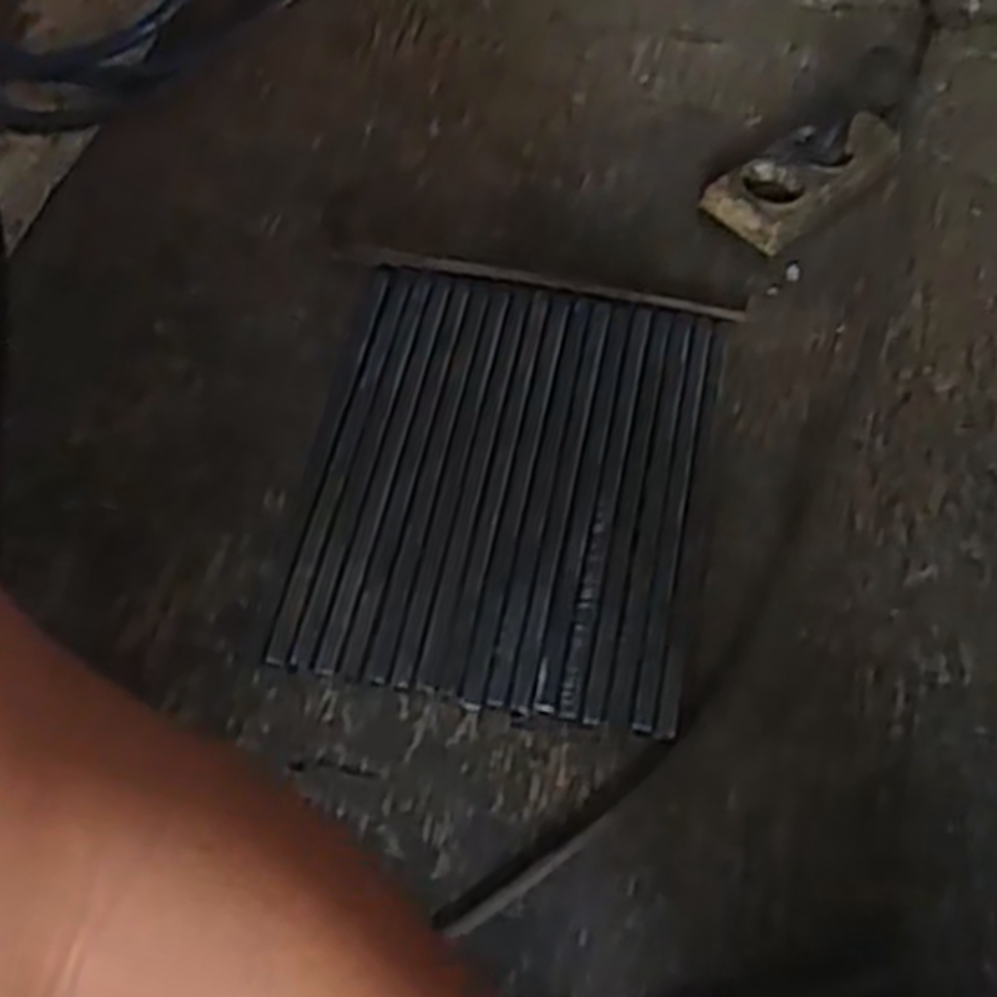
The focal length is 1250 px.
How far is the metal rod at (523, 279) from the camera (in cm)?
75.5
